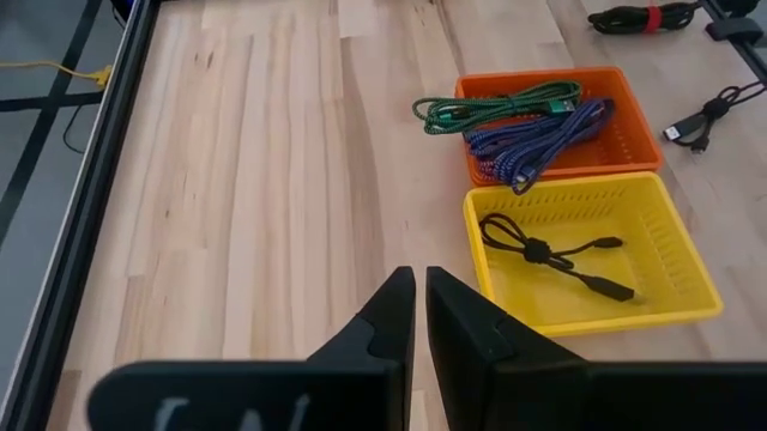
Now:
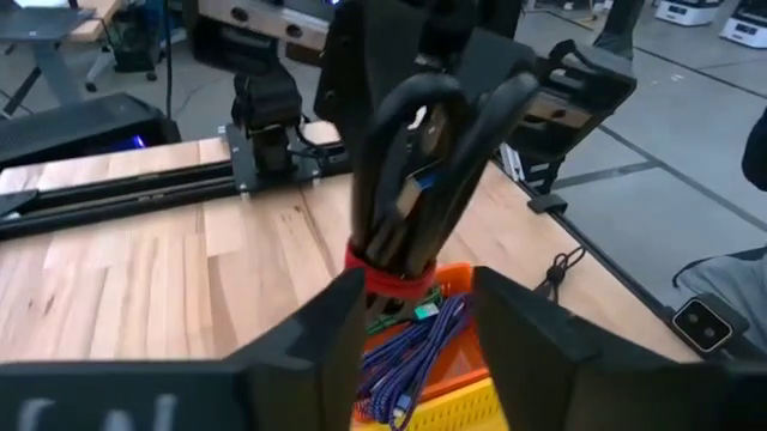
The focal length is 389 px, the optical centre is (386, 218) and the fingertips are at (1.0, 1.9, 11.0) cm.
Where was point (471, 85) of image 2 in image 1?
out of view
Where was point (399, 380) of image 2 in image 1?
[526, 152]
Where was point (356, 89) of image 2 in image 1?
out of view
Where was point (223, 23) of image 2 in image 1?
out of view
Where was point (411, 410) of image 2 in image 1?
[532, 181]
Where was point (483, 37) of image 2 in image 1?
out of view
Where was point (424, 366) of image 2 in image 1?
[552, 150]
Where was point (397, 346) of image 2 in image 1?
[526, 130]
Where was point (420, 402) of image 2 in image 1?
[540, 179]
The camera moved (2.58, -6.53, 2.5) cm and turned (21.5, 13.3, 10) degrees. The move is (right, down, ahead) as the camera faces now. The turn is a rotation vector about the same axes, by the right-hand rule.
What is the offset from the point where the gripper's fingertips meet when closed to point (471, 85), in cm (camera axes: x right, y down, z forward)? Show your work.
Match in image 1: out of view, so can't triangulate
Depth by eye ≈ 13.9 cm
Right of the camera = (x - centre x) × depth / focal length = (471 - 386) × 13.9 / 389 = 3.0 cm
Down from the camera = (y - centre y) × depth / focal length = (85 - 218) × 13.9 / 389 = -4.8 cm
Offset = (right, down, depth) - fingertips = (3.0, -4.8, 13.9) - (1.0, 1.9, 11.0) = (2.0, -6.7, 2.9) cm
Between the fingers? no
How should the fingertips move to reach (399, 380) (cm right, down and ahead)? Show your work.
Match in image 1: (526, 152)
Lens distortion: small
With the camera's turn undone = (526, 152) rotated by (-21.5, -13.3, -10) degrees = (429, 285)
Shift in y = 285 - 380 = -95 px
Pixels from centre = 285 - 218 = 67 px
Depth = (focal length × move down - pixels from centre × move ahead) / shift = (389 × (-6.53) - 67 × 2.5) / (-95) = (-2540.17 - 167.5) / (-95) = -2707.67 / (-95) = 28.5 cm
Right of the camera = (x - centre x) × depth / focal length = (399 - 386) × 28.5 / 389 = 1.0 cm
Down from the camera = (y - centre y) × depth / focal length = (380 - 218) × 28.5 / 389 = 11.9 cm
Offset = (right, down, depth) - fingertips = (1.0, 11.9, 28.5) - (1.0, 1.9, 11.0) = (0.0, 10.0, 17.5) cm
Between the fingers? no
